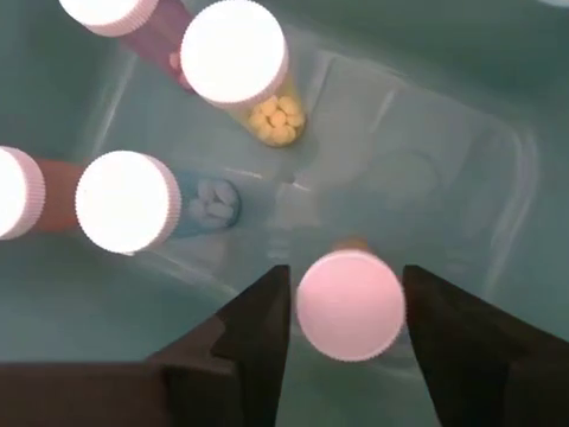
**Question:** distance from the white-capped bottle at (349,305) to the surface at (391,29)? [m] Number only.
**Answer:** 0.099

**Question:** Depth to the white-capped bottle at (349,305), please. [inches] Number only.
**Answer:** 3.6

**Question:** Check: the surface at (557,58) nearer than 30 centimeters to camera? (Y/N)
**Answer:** Y

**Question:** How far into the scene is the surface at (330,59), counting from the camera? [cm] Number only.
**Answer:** 15.3

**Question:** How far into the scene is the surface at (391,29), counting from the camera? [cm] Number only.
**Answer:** 13.3

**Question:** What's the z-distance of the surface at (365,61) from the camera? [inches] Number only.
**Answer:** 5.9

